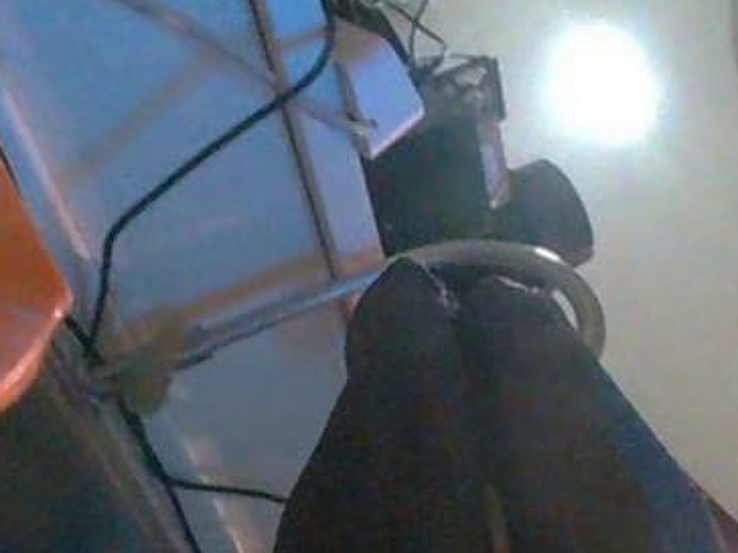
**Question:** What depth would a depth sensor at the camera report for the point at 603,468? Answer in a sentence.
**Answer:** It's about 6.3 centimeters away.

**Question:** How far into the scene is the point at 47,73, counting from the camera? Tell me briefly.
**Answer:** Approximately 47.8 centimeters.

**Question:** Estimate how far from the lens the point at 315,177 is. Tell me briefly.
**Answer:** Looks like 56.0 centimeters.

